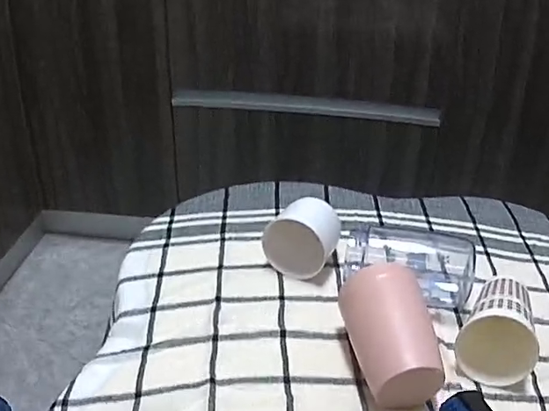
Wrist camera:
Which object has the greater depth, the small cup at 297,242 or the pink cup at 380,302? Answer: The small cup is further away.
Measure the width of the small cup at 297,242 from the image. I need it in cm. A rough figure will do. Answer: Best guess: 8 centimetres.
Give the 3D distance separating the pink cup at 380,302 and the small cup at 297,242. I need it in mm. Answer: I'd say 130 millimetres.
